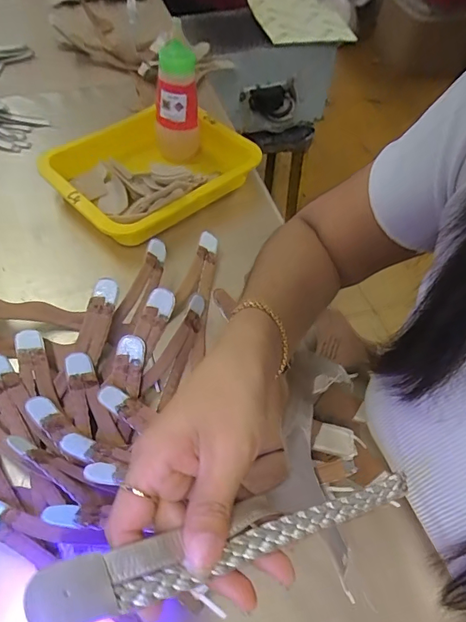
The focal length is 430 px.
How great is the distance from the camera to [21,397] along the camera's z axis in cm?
37.6

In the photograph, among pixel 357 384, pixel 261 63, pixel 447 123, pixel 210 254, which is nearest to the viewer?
pixel 447 123

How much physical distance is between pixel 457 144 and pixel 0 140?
2.056 feet

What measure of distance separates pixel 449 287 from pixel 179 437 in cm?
16.2

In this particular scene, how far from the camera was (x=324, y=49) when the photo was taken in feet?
3.209

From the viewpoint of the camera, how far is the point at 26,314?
0.445m

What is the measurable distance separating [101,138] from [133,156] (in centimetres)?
4.9

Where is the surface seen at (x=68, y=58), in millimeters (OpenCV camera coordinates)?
(-303, -449, 840)

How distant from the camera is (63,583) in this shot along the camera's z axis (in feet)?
0.505

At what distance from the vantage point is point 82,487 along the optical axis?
1.030 ft

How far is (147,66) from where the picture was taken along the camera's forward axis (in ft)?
2.333

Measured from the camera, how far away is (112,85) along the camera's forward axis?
792 mm

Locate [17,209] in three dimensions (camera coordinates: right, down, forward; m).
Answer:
(-0.287, -0.130, 0.577)

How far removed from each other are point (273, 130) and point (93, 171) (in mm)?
545

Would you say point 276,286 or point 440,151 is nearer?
point 440,151

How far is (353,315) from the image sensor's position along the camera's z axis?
642mm

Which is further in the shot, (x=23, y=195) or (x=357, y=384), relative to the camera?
(x=23, y=195)

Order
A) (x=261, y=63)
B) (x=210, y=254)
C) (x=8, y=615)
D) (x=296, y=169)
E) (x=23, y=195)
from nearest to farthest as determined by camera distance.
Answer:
1. (x=8, y=615)
2. (x=210, y=254)
3. (x=23, y=195)
4. (x=261, y=63)
5. (x=296, y=169)

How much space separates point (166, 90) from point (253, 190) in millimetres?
166

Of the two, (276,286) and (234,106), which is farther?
(234,106)

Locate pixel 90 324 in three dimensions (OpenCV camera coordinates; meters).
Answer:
(-0.144, 0.016, 0.427)

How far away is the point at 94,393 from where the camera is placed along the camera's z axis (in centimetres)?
39.2

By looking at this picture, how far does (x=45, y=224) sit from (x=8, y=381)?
25.3 cm
